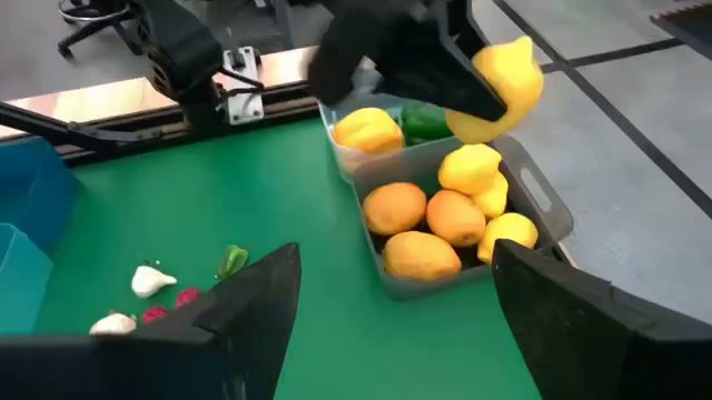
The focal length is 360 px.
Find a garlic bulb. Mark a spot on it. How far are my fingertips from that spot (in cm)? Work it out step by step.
Where the fingertips would meet: pixel (389, 260), depth ≈ 10.9 cm
Garlic bulb: pixel (149, 279), depth ≈ 39.3 cm
Forward = object depth − fingertip depth = 39.3 − 10.9 = 28.4 cm
Right of the fingertips ≈ -23.7 cm
Down from the fingertips ≈ 7.0 cm
Total distance = √(forward² + right² + down²) = √(28.4² + (-23.7)² + 7.0²) = 37.6 cm
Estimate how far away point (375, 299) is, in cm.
40.0
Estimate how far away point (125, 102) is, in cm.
58.7
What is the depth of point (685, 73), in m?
1.82
